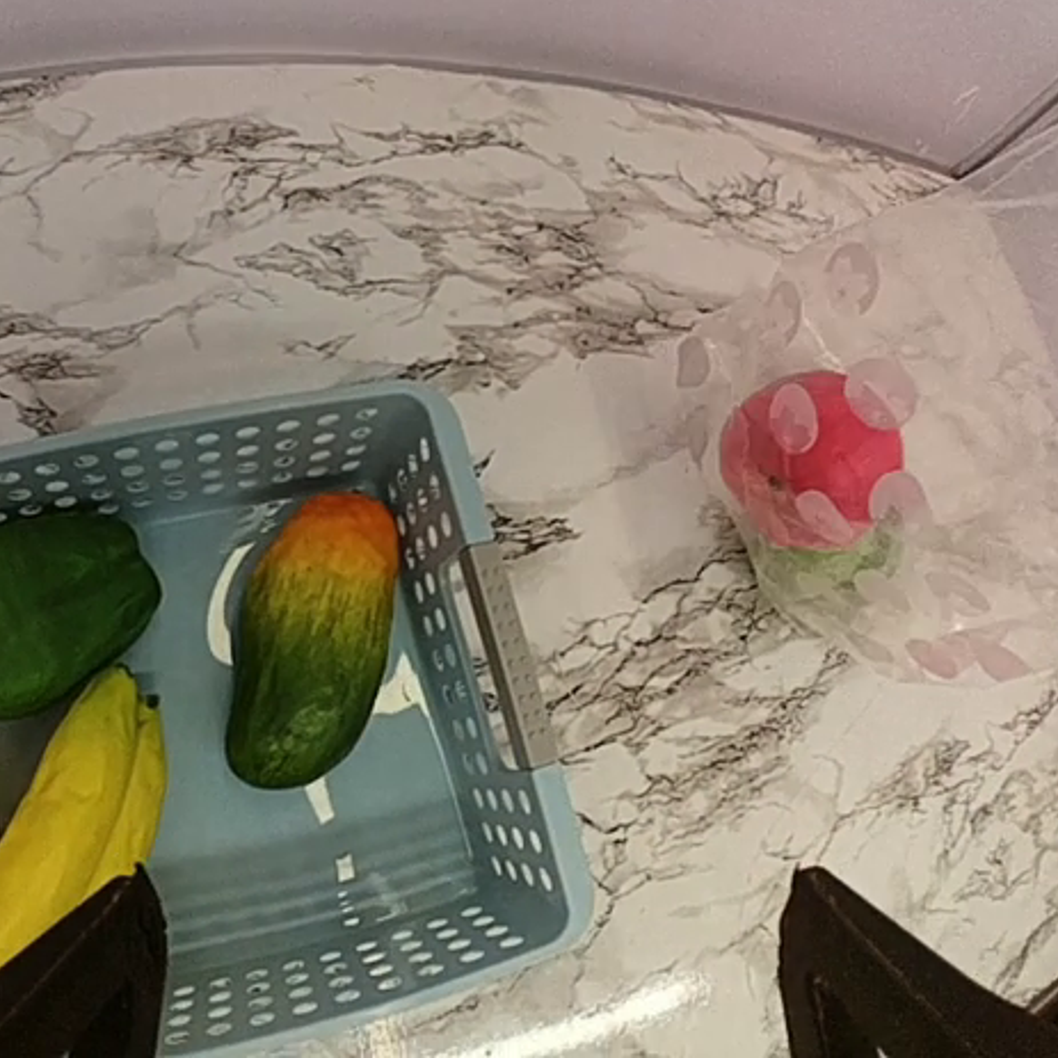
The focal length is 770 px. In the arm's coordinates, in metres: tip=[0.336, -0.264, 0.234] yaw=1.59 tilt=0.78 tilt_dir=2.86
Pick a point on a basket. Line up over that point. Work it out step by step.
Basket: at (343, 903)
Where the gripper would land: (319, 814)
Gap right in the image ≈ 0.010 m
Gap up in the image ≈ -0.038 m
Image right, in the arm's axes = (cos(yaw), sin(yaw)) = (cos(1.59), sin(1.59)) = (-0.019, 1.000)
Image up, in the arm's axes = (-sin(yaw), cos(yaw)) = (-1.000, -0.019)
Move = gap right · image right + gap up · image up = 0.010 · (-0.019, 1.000) + (-0.038) · (-1.000, -0.019) = (0.038, 0.011) m
Target = tip + move = (0.336, -0.264) + (0.038, 0.011) = (0.374, -0.253) m
Distance to move = √(0.038² + 0.011²) = 0.040 m
Lined up before the move (within 0.02 m)? 0.040 ≥ 0.02, so no
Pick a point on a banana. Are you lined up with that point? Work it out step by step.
Banana: at (33, 880)
Where the gripper would land: (319, 814)
Gap right in the image ≈ -0.101 m
Gap up in the image ≈ -0.024 m
Image right, in the arm's axes = (cos(yaw), sin(yaw)) = (cos(1.59), sin(1.59)) = (-0.019, 1.000)
Image up, in the arm's axes = (-sin(yaw), cos(yaw)) = (-1.000, -0.019)
Move = gap right · image right + gap up · image up = -0.101 · (-0.019, 1.000) + (-0.024) · (-1.000, -0.019) = (0.026, -0.101) m
Target = tip + move = (0.336, -0.264) + (0.026, -0.101) = (0.362, -0.365) m
Distance to move = √(0.026² + (-0.101)²) = 0.104 m
Lined up (within 0.02 m)? 0.104 ≥ 0.02, so no
